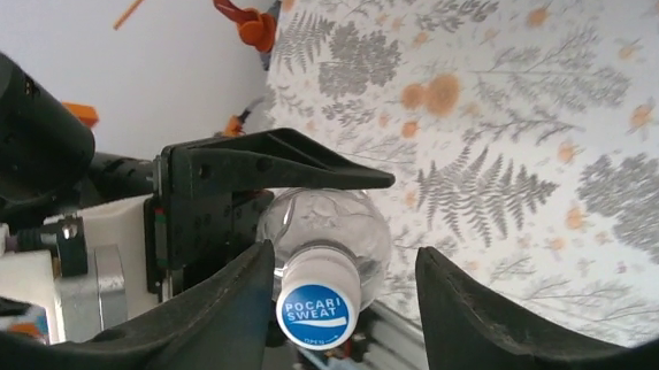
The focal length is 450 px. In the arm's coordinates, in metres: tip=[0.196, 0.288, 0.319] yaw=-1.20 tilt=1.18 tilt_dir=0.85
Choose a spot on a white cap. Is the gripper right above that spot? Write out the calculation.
White cap: pixel (319, 308)
Going straight down, the gripper lands at: (641, 243)
Offset right in the image ≈ -0.014 m
Offset up in the image ≈ -0.020 m
Image right, in the arm's axes = (cos(yaw), sin(yaw)) = (cos(-1.20), sin(-1.20)) = (0.362, -0.932)
Image up, in the arm's axes = (-sin(yaw), cos(yaw)) = (0.932, 0.362)
Move = offset right × image right + offset up × image up = -0.014 × (0.362, -0.932) + (-0.020) × (0.932, 0.362) = (-0.024, 0.006) m
Goal = tip + move = (0.196, 0.288) + (-0.024, 0.006) = (0.172, 0.294) m
Length of the move = √((-0.024)² + 0.006²) = 0.025 m
Lined up (within 0.02 m)? 0.025 ≥ 0.02, so no
